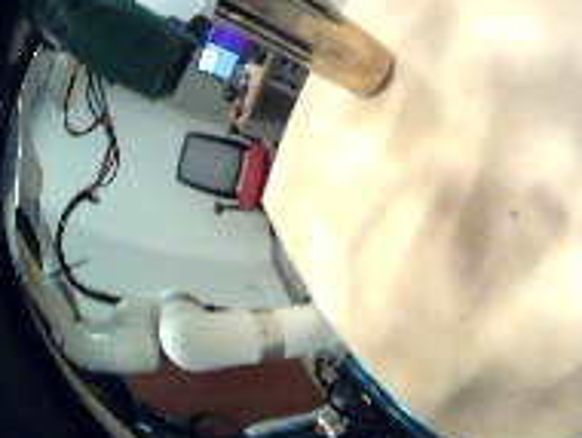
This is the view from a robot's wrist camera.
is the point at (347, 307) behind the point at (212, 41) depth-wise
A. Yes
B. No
B
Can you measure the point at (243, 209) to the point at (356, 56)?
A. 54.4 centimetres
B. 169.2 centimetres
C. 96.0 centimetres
B
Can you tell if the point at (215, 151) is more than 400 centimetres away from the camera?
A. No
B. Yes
A
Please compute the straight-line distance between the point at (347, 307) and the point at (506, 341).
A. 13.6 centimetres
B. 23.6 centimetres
B
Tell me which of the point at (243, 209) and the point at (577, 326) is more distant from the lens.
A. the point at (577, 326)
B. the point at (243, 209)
B
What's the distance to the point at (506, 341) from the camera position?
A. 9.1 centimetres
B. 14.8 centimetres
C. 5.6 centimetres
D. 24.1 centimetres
B
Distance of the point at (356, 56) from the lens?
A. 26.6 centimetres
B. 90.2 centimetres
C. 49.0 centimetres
A
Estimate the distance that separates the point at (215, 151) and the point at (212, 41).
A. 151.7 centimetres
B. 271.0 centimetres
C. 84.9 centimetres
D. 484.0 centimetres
C
